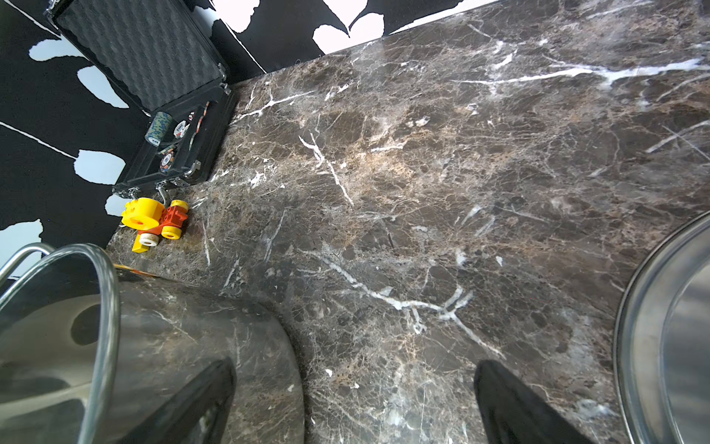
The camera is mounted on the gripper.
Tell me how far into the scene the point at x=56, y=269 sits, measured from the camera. Depth: 19.6 cm.
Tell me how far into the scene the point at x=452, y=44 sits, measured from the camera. Depth: 32.8 cm.
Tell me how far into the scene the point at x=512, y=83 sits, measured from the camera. Depth: 27.0 cm.
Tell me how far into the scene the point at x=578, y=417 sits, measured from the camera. Depth: 16.0 cm.
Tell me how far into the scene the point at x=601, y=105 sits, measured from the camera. Depth: 22.4 cm.
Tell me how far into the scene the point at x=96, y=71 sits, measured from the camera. Depth: 55.1 cm.
